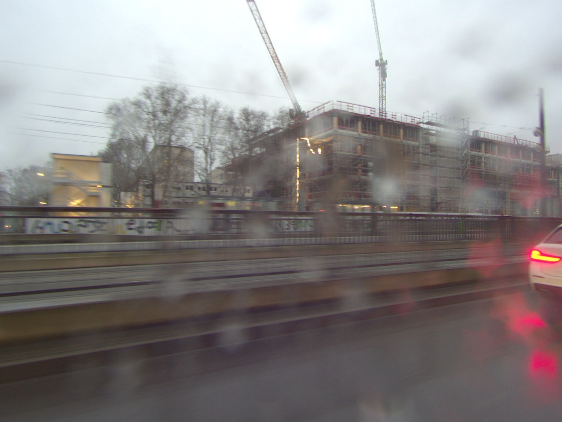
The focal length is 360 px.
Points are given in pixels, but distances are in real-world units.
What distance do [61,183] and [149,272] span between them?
37.5 meters

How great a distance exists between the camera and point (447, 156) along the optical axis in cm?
7797

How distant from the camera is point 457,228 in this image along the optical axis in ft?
25.6

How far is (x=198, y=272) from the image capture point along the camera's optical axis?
10.4 meters

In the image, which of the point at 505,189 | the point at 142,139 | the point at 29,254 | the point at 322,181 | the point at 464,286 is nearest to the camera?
the point at 464,286

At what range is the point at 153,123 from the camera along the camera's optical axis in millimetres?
11535

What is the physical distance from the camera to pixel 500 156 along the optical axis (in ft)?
72.3

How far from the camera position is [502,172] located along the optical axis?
2195 centimetres

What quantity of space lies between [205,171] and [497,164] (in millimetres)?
47857

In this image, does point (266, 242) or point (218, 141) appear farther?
point (218, 141)

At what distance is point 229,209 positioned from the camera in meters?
27.1

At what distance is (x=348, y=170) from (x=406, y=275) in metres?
69.4

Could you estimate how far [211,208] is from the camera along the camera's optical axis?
27009mm

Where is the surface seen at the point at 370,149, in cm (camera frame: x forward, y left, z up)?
(1647, -403, 267)

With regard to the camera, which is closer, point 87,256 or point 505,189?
point 87,256

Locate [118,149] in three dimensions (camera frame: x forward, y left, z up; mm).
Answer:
(53887, 24771, 8980)

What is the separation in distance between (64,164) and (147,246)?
1403 inches

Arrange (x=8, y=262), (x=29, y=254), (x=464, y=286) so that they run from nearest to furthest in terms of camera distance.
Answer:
(x=464, y=286) → (x=8, y=262) → (x=29, y=254)

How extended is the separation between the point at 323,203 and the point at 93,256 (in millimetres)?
25282

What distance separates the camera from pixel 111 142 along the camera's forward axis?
54367 mm

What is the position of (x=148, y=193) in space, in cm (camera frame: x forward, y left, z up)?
(6091, 2278, 287)

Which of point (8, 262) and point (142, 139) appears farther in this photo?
point (142, 139)

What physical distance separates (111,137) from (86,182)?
1624 centimetres
